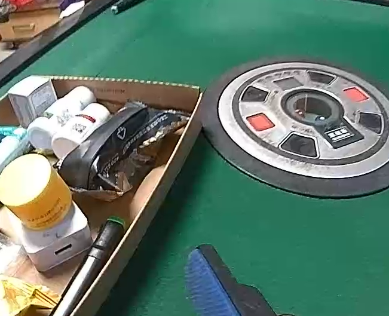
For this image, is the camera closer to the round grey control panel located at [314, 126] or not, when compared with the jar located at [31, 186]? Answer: no
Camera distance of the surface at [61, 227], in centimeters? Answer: about 21.8 centimeters
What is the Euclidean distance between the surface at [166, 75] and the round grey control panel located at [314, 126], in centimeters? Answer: about 18.4 centimeters
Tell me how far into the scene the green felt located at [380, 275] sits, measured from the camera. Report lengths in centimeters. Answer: about 21.3 centimeters
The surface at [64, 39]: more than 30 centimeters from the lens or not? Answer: yes
